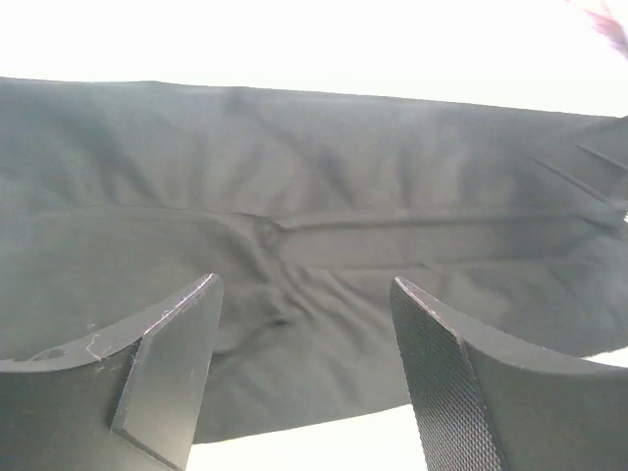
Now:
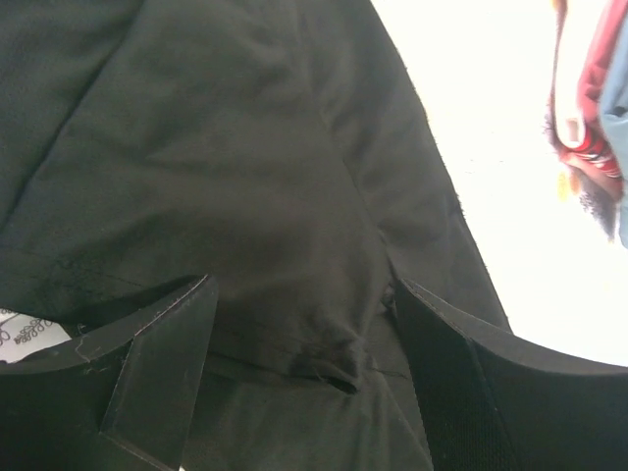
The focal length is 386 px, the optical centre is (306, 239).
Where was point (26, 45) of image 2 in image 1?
out of view
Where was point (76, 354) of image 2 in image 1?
on the gripper
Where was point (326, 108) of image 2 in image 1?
out of view
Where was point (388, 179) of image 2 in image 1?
out of view
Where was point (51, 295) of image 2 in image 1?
out of view
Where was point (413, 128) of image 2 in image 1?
out of view
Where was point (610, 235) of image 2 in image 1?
out of view
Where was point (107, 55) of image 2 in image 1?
out of view
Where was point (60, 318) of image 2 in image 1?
out of view
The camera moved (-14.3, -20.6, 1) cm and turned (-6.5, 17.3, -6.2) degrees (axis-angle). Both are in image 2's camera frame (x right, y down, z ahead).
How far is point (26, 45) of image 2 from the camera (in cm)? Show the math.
Same point in image 1: out of view, so can't triangulate
Depth by eye ≈ 12.1 cm
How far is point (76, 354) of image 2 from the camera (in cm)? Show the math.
Same point in image 1: it moves with the camera, so can't triangulate
Depth by eye ≈ 7.3 cm
